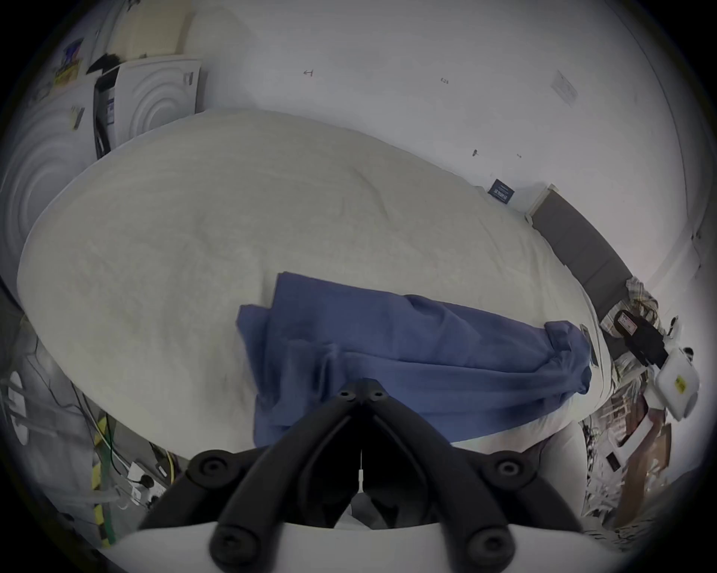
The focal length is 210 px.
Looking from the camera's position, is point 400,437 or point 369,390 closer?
point 400,437

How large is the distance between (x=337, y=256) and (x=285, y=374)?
157 mm

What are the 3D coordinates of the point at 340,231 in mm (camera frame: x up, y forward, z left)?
(78, 288, 26)

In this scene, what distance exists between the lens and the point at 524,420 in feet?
0.65

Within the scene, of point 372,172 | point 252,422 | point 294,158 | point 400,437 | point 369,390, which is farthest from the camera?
point 372,172

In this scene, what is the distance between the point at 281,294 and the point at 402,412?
0.14 m

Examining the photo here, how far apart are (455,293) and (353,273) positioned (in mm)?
157

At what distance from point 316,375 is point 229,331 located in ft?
0.28

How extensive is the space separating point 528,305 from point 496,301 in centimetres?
13.6

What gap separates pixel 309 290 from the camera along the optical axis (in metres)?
0.19

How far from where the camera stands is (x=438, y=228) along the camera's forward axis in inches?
15.79

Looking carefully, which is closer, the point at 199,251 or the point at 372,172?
the point at 199,251

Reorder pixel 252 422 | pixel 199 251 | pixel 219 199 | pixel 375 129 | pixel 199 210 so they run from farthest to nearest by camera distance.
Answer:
pixel 375 129, pixel 219 199, pixel 199 210, pixel 199 251, pixel 252 422

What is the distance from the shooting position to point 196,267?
0.595ft

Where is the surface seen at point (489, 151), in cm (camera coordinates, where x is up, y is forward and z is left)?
(78.0, 90.9, -74.8)

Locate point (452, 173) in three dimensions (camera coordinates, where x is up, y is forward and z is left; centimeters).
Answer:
(66.1, 104.7, -54.4)

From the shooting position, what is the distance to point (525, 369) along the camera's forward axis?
0.22 metres

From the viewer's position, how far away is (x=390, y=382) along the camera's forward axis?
15.7cm

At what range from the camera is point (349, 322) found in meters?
0.18

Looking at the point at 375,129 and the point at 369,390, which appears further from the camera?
the point at 375,129

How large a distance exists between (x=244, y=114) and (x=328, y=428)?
41.69 inches

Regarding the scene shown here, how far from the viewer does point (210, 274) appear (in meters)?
0.18

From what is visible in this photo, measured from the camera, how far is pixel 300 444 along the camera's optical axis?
0.06m
